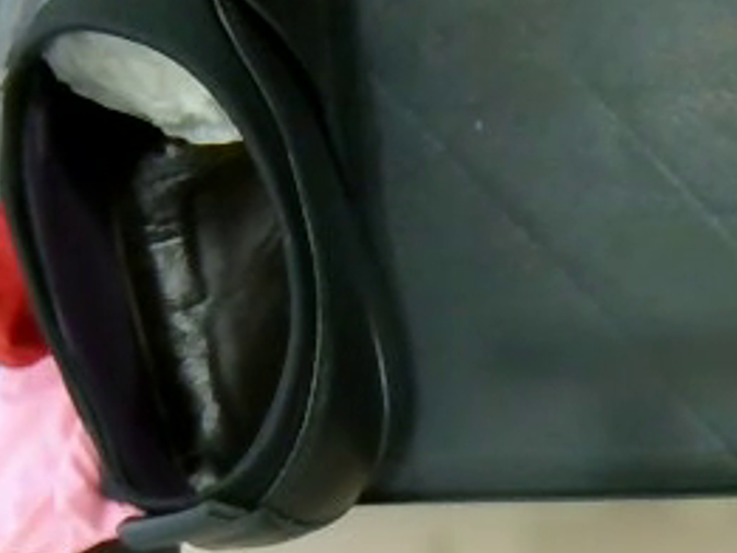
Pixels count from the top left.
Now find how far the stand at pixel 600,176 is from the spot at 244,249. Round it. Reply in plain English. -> Best guess: 10 cm.
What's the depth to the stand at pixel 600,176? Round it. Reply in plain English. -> It's roughly 27 cm from the lens.
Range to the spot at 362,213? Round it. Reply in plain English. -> Approximately 29 cm.
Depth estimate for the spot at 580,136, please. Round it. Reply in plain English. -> About 27 cm.
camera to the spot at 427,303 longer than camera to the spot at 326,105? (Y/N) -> Y
